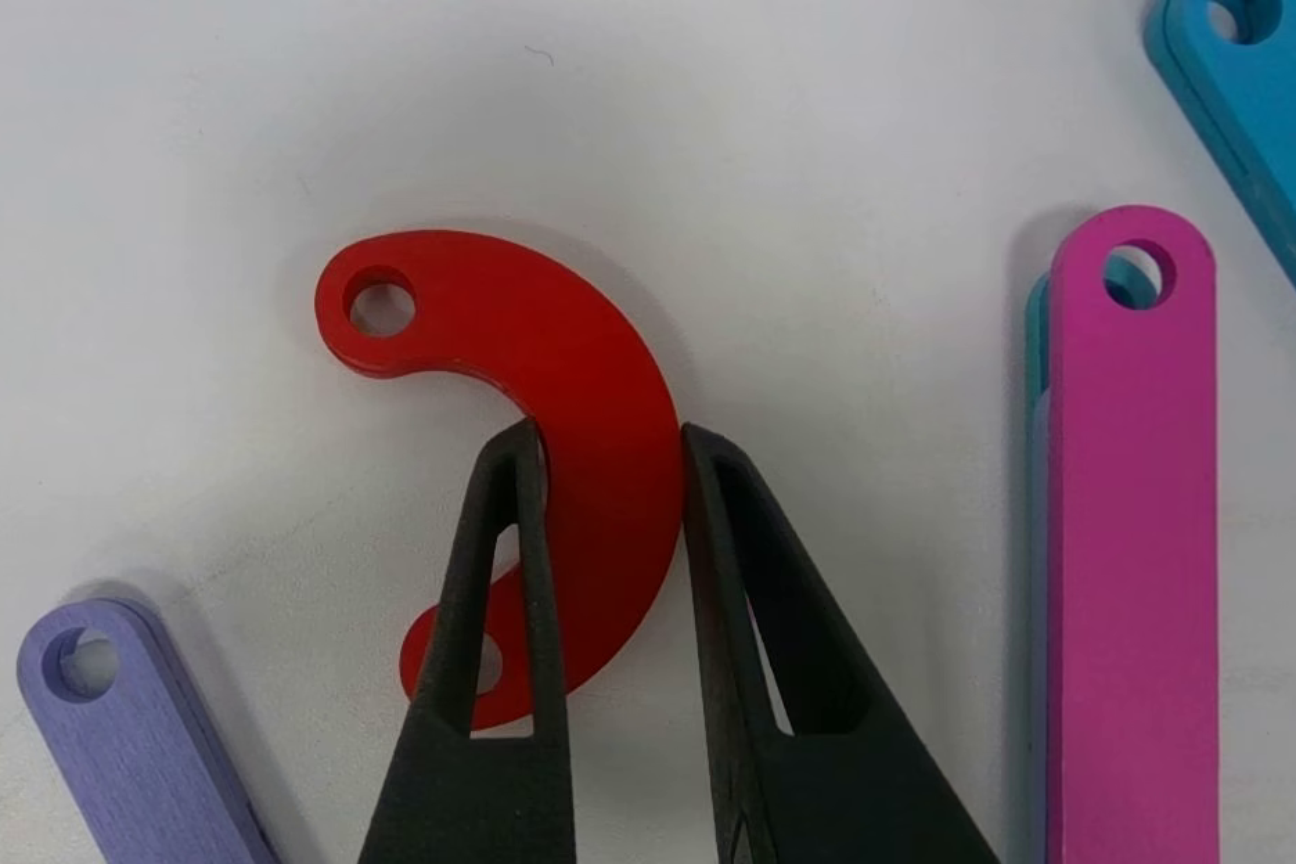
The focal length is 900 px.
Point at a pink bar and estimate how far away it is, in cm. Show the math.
Position in the image: (1134, 594)
Edges: (1048, 584), (1216, 584)
Size in the image = 1216 − 1048 = 168 px
Actual size ≈ 2.1 cm
Depth = focal length × actual size ÷ size in the image = 900 × 2.1 ÷ 168 = 11.2 cm
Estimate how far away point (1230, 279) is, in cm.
12.7
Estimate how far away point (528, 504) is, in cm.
10.4
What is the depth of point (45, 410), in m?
0.129
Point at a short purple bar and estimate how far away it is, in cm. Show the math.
Position in the image: (155, 817)
Edges: (96, 841), (236, 770)
Size in the image = √((236 − 96)² + (841 − 770)²) = 157 px
Actual size ≈ 2.0 cm
Depth = focal length × actual size ÷ size in the image = 900 × 2.0 ÷ 157 = 11.5 cm
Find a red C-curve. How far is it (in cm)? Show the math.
Position in the image: (560, 334)
Edges: (407, 231), (657, 590)
Size in the image = √((657 − 407)² + (590 − 231)²) = 437 px
Actual size ≈ 5.9 cm
Depth = focal length × actual size ÷ size in the image = 900 × 5.9 ÷ 437 = 12.2 cm
